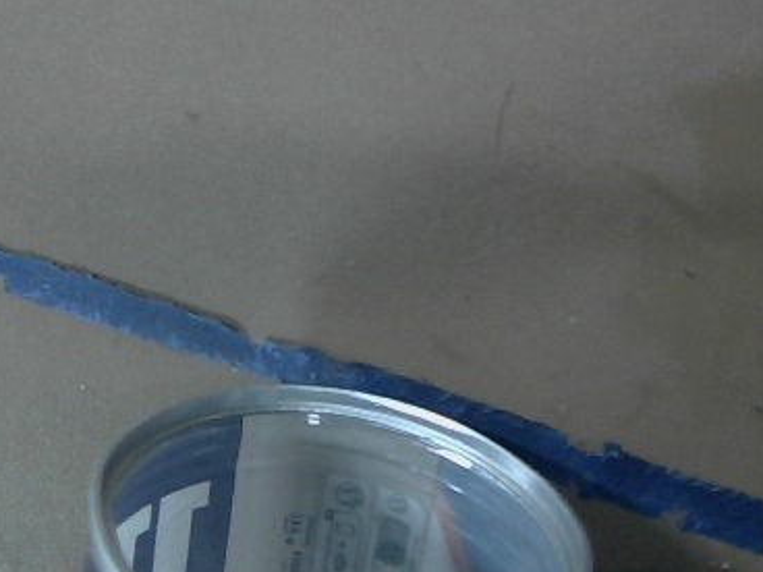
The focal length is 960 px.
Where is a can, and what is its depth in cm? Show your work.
Position in the image: (285, 521)
Opposite edges: (90, 523), (579, 523)
Apparent size = 579 - 90 = 489 px
Physical size: about 8.0 cm
Distance = focal length * physical size / apparent size = 960 * 8.0 / 489 = 15.7 cm
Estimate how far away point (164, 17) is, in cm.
17.9
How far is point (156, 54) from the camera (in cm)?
18.1
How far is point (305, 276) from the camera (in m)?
0.182
